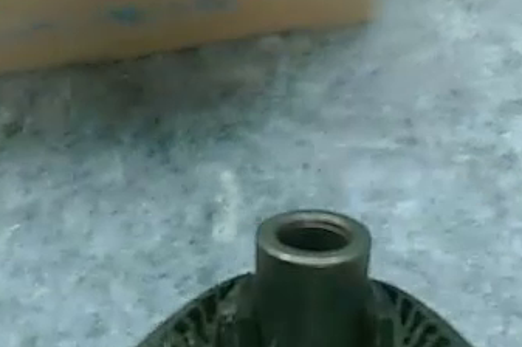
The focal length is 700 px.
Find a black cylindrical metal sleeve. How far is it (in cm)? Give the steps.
Location: (313, 293)
Edge pixels: (259, 327), (366, 327)
Span in the image = 366 - 259 = 107 px
Real span: about 1.7 cm
Distance from the camera = focal length * real span / span in the image = 700 * 1.7 / 107 = 11.1 cm
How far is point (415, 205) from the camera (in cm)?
17.9
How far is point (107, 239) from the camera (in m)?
0.193
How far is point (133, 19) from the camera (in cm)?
18.2
